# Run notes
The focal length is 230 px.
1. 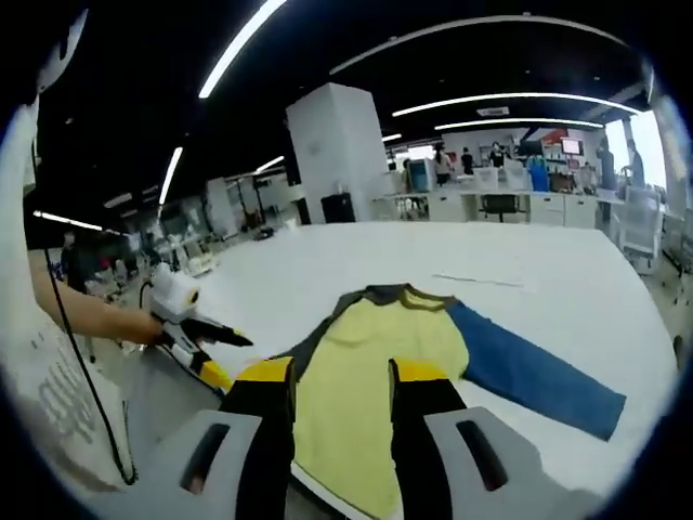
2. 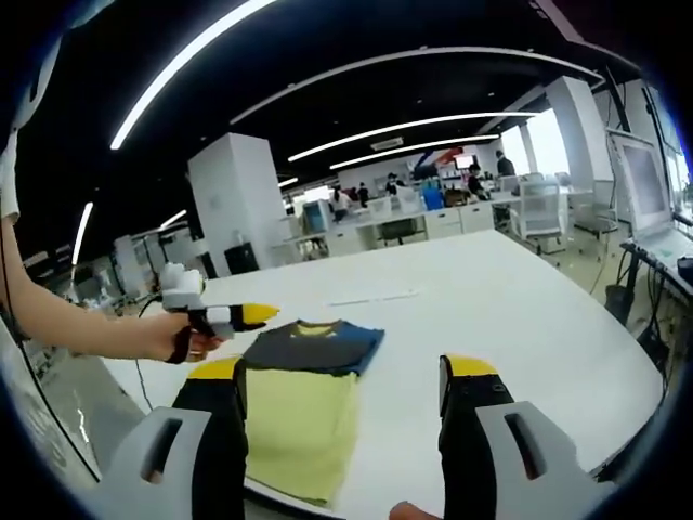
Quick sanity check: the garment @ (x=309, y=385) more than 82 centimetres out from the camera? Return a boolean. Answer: false
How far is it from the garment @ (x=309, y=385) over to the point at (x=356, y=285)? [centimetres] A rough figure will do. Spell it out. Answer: forty-eight centimetres
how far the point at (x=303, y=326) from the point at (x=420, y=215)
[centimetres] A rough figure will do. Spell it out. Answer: two hundred nine centimetres
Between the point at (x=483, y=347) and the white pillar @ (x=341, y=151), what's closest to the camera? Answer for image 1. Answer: the point at (x=483, y=347)
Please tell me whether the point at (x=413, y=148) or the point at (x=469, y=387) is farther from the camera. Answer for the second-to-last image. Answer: the point at (x=413, y=148)
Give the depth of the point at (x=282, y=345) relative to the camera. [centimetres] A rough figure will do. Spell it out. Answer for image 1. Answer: forty-six centimetres
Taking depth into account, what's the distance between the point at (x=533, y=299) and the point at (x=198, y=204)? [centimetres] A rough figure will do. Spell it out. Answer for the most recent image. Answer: four hundred one centimetres
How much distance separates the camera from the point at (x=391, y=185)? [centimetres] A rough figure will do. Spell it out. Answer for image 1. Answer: two hundred sixty-nine centimetres
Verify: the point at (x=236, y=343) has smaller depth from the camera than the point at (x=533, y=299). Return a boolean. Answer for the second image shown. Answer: false
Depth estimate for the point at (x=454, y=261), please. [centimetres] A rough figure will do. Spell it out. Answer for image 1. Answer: sixty-six centimetres
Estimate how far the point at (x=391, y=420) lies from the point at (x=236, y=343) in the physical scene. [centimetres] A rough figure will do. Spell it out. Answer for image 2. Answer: fifty centimetres
